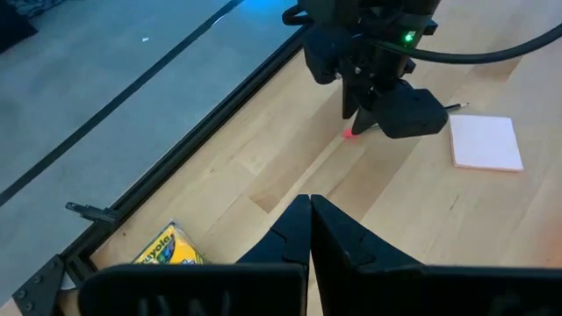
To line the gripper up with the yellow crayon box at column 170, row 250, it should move 0.14 m left and 0.15 m down.
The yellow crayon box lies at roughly 0.32 m from the camera.
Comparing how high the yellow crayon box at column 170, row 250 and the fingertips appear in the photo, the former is lower.
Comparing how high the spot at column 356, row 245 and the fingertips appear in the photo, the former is lower.
